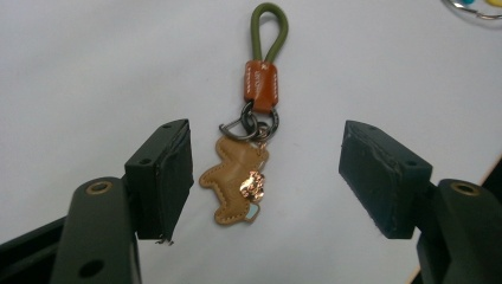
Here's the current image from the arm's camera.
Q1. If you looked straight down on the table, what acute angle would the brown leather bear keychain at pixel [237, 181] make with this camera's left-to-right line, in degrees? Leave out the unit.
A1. 77

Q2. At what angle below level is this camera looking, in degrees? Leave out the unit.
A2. 66

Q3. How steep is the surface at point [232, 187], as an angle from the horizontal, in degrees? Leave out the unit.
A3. 2

